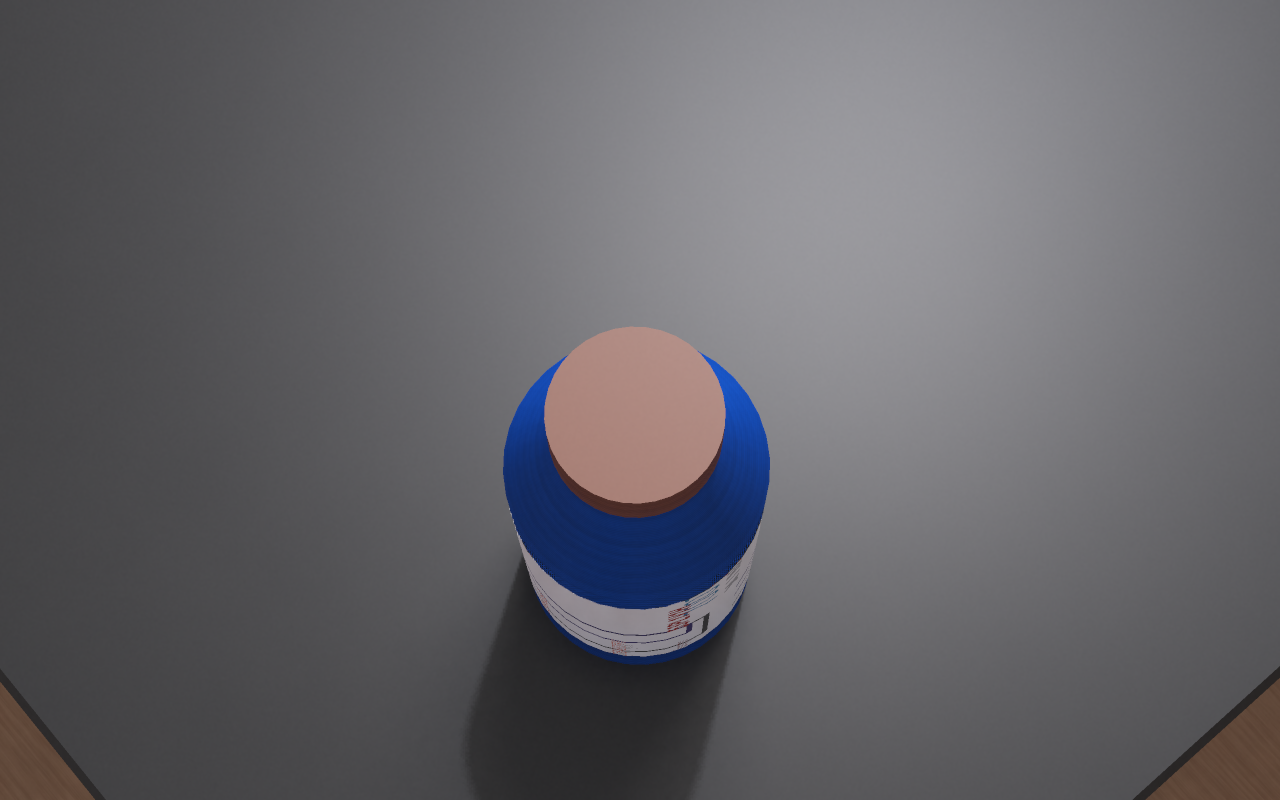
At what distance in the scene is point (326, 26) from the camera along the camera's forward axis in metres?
0.579

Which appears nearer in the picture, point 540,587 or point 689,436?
point 689,436

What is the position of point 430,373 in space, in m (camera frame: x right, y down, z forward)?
(-0.047, -0.006, 0.560)

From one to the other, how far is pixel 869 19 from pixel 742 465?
17.1 cm

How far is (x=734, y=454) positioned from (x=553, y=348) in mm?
128

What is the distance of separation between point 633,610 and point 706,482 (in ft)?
0.159

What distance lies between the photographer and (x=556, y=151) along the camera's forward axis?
572 mm

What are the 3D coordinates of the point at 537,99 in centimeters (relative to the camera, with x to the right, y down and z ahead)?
(-2.3, -6.9, 57.5)

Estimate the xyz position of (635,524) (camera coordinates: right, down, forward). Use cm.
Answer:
(-0.1, 2.1, 43.1)

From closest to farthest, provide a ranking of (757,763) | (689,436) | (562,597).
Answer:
(689,436)
(562,597)
(757,763)

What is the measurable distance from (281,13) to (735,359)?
0.435 ft

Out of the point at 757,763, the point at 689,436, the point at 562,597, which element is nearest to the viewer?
the point at 689,436

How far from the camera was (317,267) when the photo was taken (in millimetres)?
566

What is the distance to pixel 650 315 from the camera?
563mm

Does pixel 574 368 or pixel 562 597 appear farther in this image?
pixel 562 597

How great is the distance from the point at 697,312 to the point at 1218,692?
0.462 ft

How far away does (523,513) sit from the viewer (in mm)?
450

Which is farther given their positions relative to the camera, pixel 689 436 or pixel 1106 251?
pixel 1106 251

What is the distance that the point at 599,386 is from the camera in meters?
0.417

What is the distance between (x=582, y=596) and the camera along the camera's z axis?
1.522 ft

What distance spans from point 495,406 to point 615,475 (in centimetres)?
14.8

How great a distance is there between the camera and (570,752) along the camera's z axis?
0.541 metres

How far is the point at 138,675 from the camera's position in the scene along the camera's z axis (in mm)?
545
